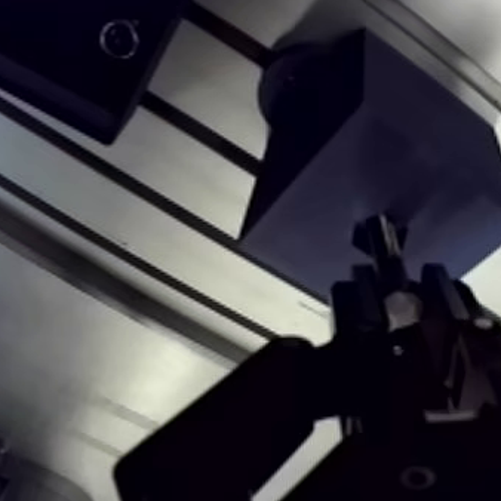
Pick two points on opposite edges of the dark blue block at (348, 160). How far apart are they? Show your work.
True span ≈ 9.6 cm
Endpoints: (261, 170), (496, 144)
Span in pixels = √((496 − 261)² + (170 − 144)²) = 236 px
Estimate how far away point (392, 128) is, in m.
0.172
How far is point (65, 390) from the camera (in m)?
0.409
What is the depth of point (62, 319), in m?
0.347
